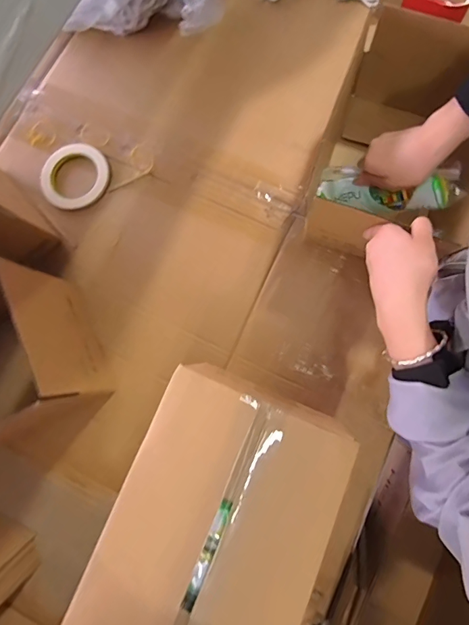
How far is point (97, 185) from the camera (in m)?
0.681
